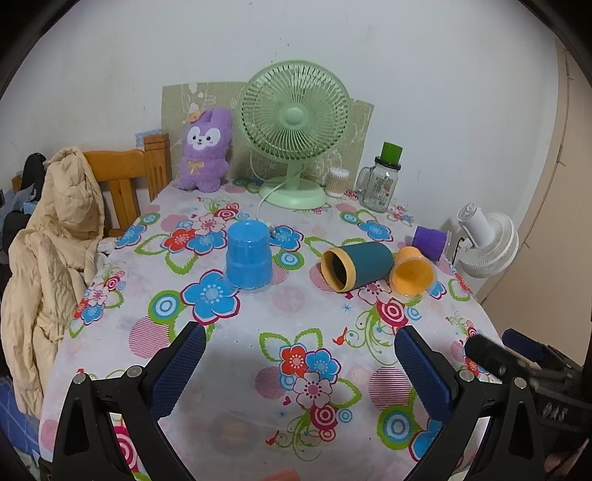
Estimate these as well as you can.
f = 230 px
- For someone behind the camera facing the same way, is the purple cup at pixel [429, 238] on their right-hand side?
= yes
- Numbering the items starting from the image's left edge, which gets number 1, the white fan at pixel [486, 240] or the purple plush toy at pixel [205, 150]?
= the purple plush toy
- Going left to right through the image, is the green desk fan at pixel [294, 127] the first of the purple plush toy at pixel [205, 150] and the green desk fan at pixel [294, 127] you would count?
= no
- When painting this scene from back to front, would the green desk fan at pixel [294, 127] be painted before the white fan at pixel [486, 240]?
= no
- In a pixel editor, which arrow, right or left, would you hold to drag a marker placed on the blue cup at pixel [248, 256] over to the orange cup at pixel [411, 272]?
= right
